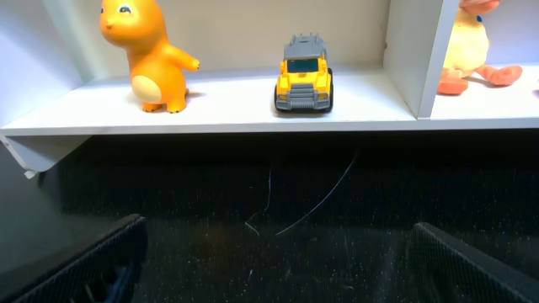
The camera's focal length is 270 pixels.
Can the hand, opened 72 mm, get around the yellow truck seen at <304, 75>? Yes.
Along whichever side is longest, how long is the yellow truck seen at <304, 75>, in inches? Roughly 3 in.
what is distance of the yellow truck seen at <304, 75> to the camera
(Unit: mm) Roughly 286 mm.
